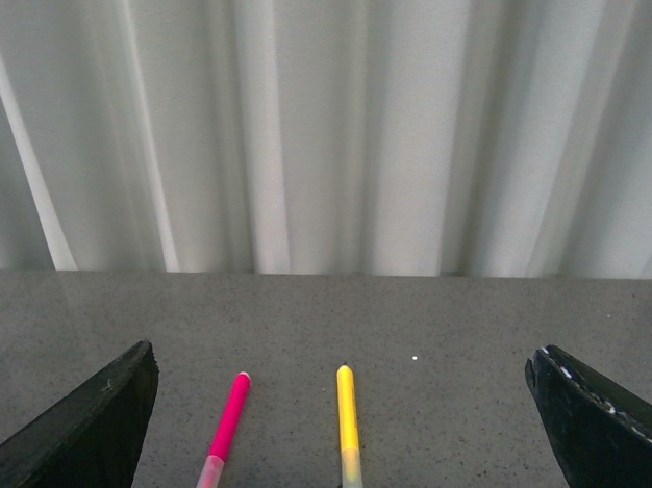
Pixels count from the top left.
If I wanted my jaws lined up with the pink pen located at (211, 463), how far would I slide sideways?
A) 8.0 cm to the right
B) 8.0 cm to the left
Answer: B)
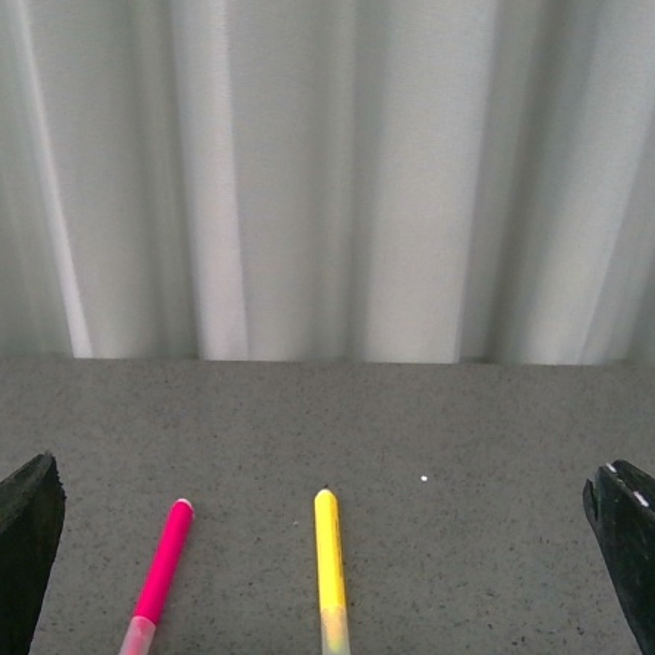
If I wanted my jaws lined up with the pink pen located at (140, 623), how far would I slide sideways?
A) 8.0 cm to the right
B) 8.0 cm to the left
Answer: B)
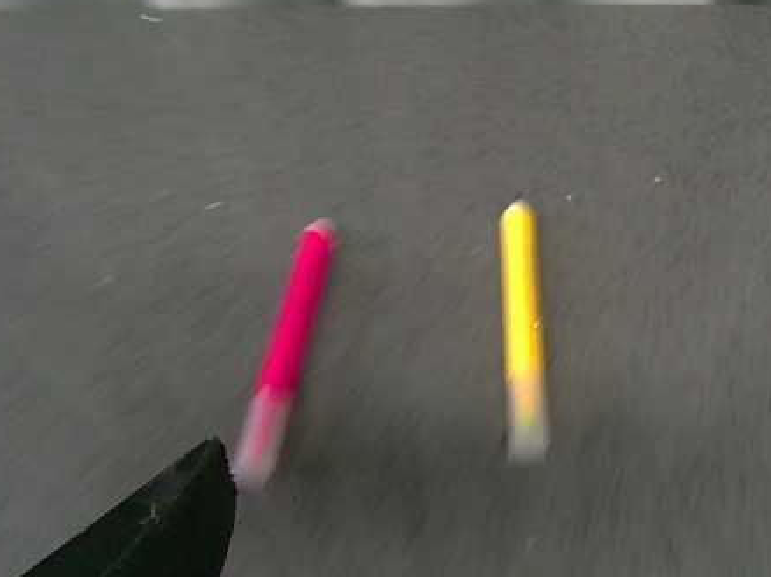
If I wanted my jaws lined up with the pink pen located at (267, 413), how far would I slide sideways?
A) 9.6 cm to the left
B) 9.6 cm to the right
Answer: A)
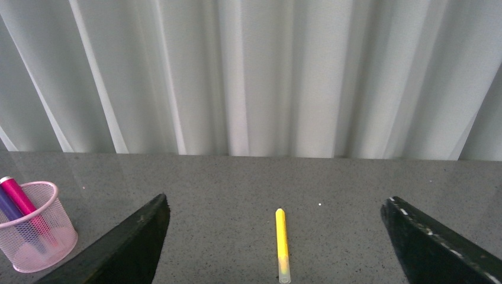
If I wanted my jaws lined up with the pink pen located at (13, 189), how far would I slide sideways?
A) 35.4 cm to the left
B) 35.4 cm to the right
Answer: A)
